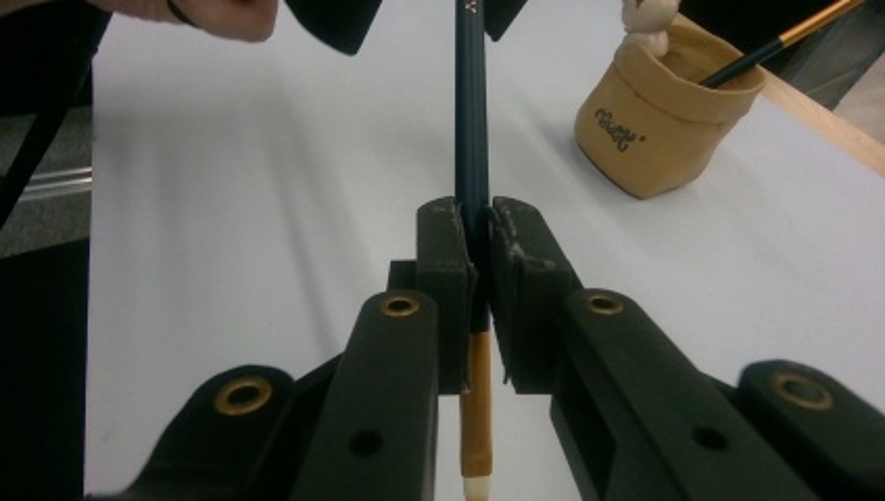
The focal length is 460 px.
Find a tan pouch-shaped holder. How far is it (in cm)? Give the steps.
Location: (656, 120)
Edges: (610, 177), (715, 36)
Span in the image = sqrt((715 - 610)**2 + (177 - 36)**2) = 176 px
True span ~ 10.0 cm
Depth = focal length * true span / span in the image = 460 * 10.0 / 176 = 26.1 cm
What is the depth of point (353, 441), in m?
0.05
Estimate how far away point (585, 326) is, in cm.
6.8
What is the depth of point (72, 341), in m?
0.19
